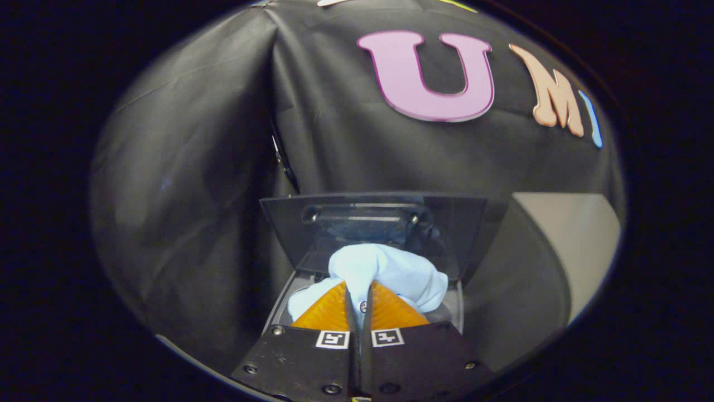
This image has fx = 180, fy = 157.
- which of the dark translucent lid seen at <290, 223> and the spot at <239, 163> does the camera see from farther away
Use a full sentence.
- Between the dark translucent lid seen at <290, 223> and the spot at <239, 163>, the greater distance from the camera belongs to the spot at <239, 163>.
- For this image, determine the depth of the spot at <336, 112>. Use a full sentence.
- The depth of the spot at <336, 112> is 0.375 metres.
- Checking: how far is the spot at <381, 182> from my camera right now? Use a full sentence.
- The distance between the camera and the spot at <381, 182> comes out to 0.470 metres.
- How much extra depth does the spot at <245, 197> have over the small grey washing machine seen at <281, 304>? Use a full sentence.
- With the small grey washing machine seen at <281, 304> set to zero depth, the spot at <245, 197> sits at 0.069 metres.
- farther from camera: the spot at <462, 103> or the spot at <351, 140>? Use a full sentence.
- Looking at the spot at <462, 103> and the spot at <351, 140>, the one further back is the spot at <351, 140>.
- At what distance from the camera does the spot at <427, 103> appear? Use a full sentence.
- Measured from the camera, the spot at <427, 103> is 0.312 metres away.
